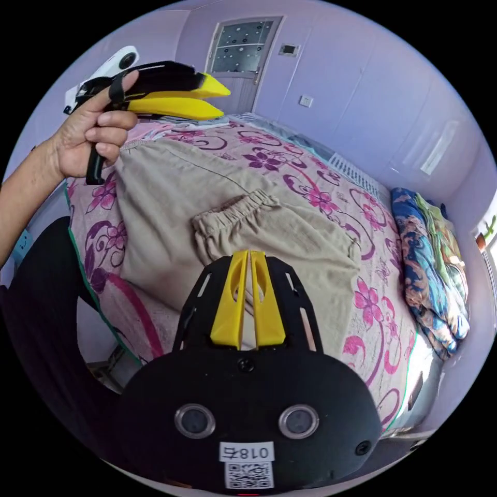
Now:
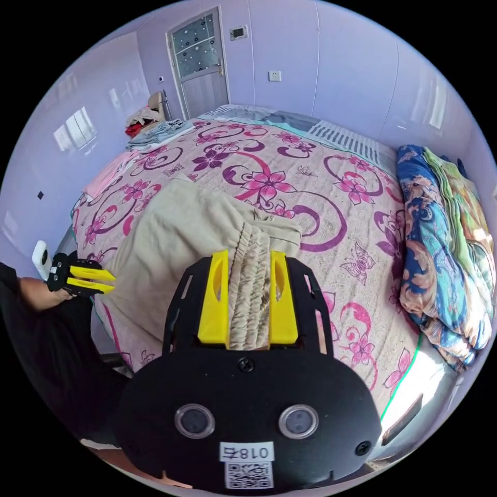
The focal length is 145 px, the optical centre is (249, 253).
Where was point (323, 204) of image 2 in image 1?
[358, 226]
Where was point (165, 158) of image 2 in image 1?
[207, 143]
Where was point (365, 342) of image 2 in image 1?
[394, 323]
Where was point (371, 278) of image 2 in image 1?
[389, 282]
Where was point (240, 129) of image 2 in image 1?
[278, 142]
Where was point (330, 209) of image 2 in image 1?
[363, 231]
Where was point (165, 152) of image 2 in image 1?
[204, 137]
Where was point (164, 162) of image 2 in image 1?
[206, 146]
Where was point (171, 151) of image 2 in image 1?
[212, 139]
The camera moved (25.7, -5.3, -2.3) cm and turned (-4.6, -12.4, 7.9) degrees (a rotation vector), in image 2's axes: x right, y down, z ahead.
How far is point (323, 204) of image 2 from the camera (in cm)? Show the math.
Match in image 1: (358, 226)
Lens distortion: too large to triangulate
Depth by eye: about 35.2 cm
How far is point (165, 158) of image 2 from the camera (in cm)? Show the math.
Match in image 1: (207, 143)
Lens distortion: too large to triangulate
Depth by eye: about 53.8 cm
